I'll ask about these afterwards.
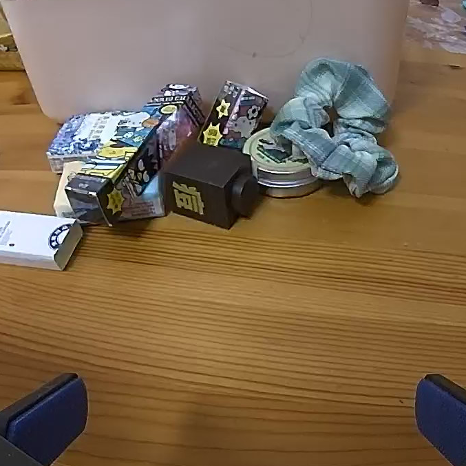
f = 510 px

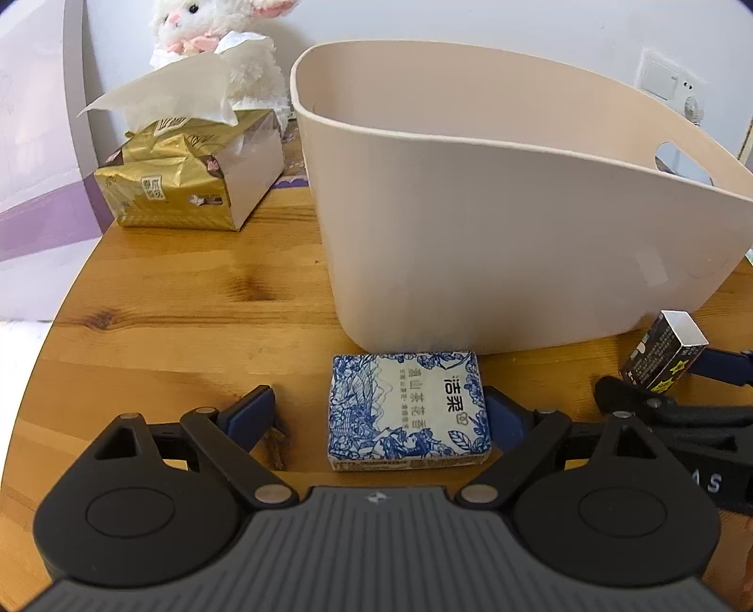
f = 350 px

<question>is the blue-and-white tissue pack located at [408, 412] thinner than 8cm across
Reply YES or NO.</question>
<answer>YES.</answer>
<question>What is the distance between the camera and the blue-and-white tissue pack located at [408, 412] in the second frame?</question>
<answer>The blue-and-white tissue pack located at [408, 412] in the second frame sits 12.8cm from the camera.</answer>
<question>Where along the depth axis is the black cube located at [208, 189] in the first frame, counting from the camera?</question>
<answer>The black cube located at [208, 189] in the first frame has a depth from the camera of 27.4cm.</answer>
